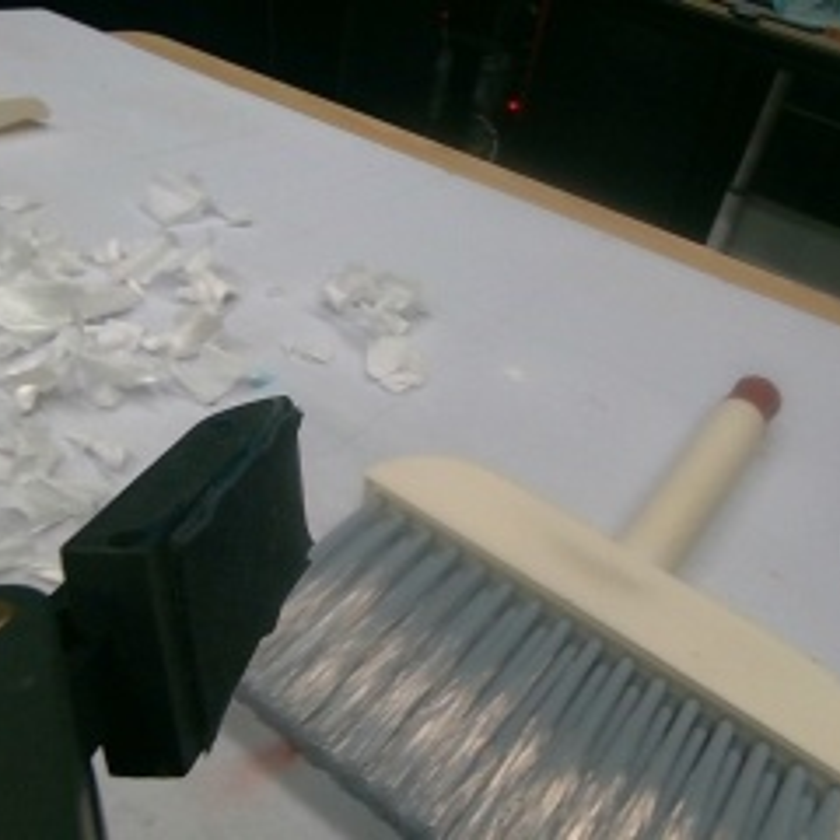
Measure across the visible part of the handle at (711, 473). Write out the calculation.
Physical size ≈ 2.2 cm
Opposite edges: (681, 452), (729, 487)
Apparent size = √((729 - 681)² + (487 - 452)²) = 59 px
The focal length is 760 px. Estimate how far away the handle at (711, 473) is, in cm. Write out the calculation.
Depth = focal length · physical size / apparent size = 760 · 2.2 / 59 = 28.3 cm
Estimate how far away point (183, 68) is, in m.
0.57
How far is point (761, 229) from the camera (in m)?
1.64
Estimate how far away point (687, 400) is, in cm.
34.6
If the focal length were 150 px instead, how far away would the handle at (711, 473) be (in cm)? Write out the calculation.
Depth = focal length · physical size / apparent size = 150 · 2.2 / 59 = 5.6 cm
